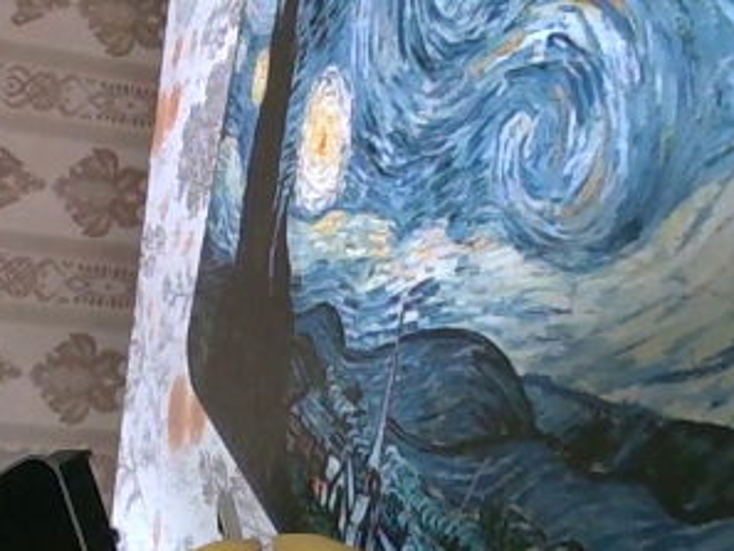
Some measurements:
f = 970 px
<question>What depth does the camera see the spot at pixel (x=201, y=453) at in cm? Answer in JSON.</question>
<answer>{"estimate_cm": 45.7}</answer>
<question>Find the depth of the spot at pixel (x=109, y=260). (Unit: cm) Answer in JSON.</question>
<answer>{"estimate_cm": 72.5}</answer>
<question>Which one is closer up, the spot at pixel (x=154, y=411) or the spot at pixel (x=65, y=196)? Answer in JSON.</question>
<answer>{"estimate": "spot at pixel (x=154, y=411)"}</answer>
<question>I want to know how far the spot at pixel (x=8, y=235) is from the spot at pixel (x=33, y=166). (Unit: cm) Answer in JSON.</question>
<answer>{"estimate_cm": 5.5}</answer>
